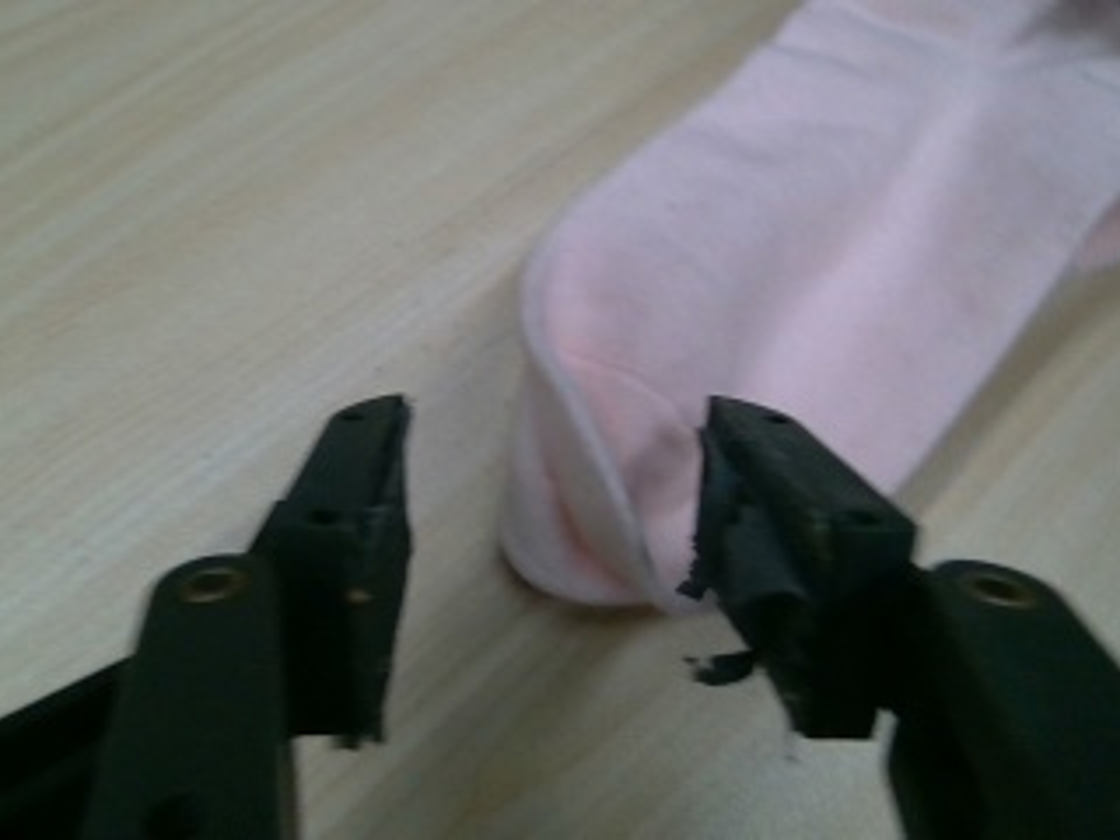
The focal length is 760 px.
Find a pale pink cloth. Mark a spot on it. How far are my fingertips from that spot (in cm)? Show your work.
Where the fingertips would meet: at (554, 470), depth ≈ 11.4 cm
Pale pink cloth: at (950, 148), depth ≈ 15.8 cm
Ahead = object depth − fingertip depth = 15.8 − 11.4 = 4.4 cm
Right of the fingertips ≈ 8.7 cm
Down from the fingertips ≈ -6.4 cm
Distance = √(ahead² + right² + down²) = √(4.4² + 8.7² + (-6.4)²) = 11.7 cm
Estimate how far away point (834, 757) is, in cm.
11.7
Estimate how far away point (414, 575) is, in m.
0.13
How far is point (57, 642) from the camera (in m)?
0.12
